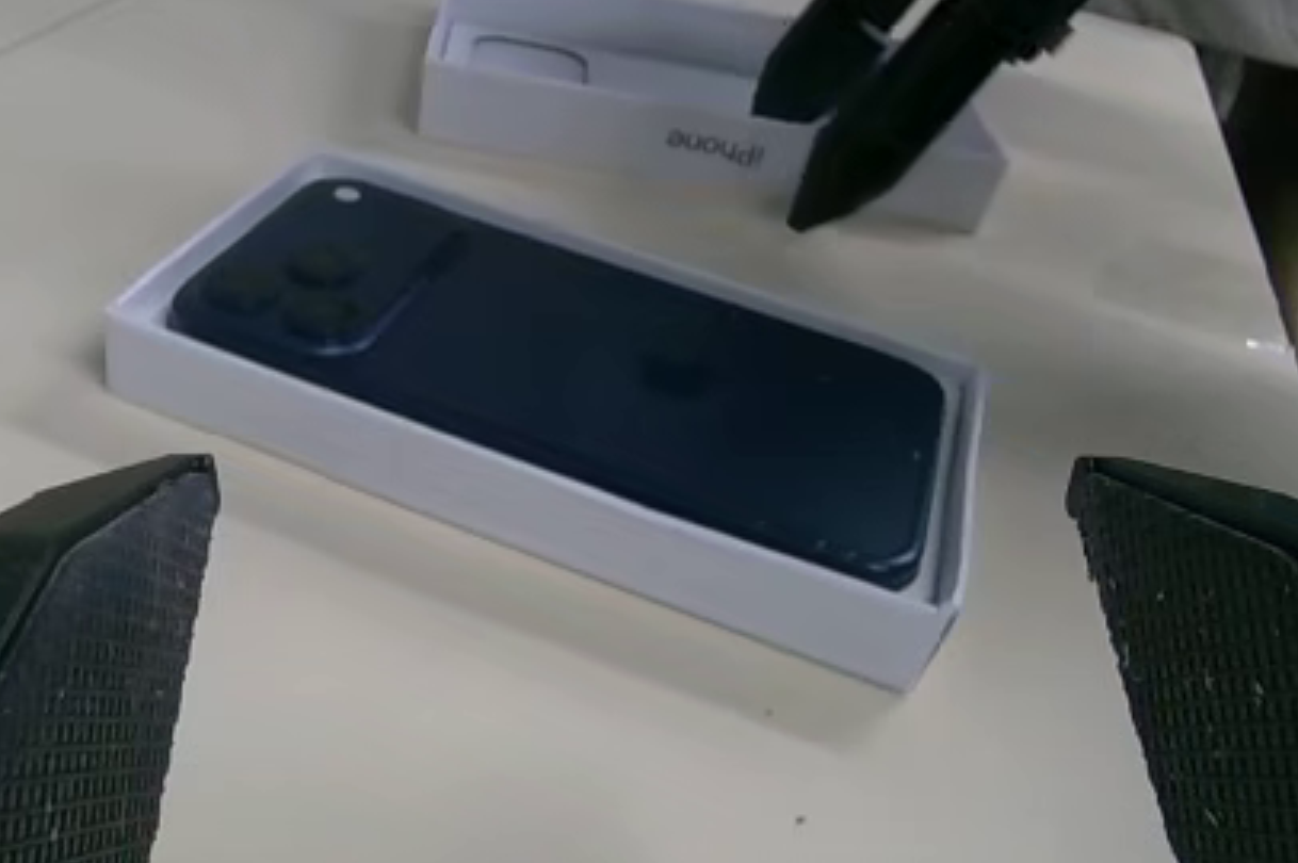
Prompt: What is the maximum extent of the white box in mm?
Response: 167 mm

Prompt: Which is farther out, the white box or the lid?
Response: The lid

